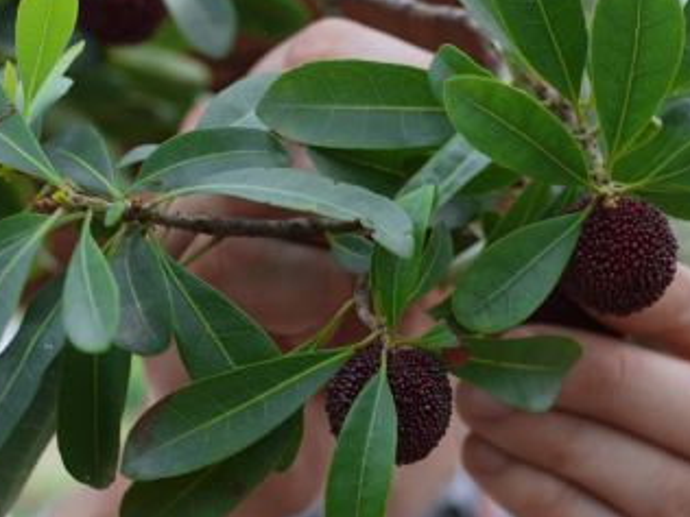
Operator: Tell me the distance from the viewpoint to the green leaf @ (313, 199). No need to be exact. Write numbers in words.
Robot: Four hundred forty-eight millimetres
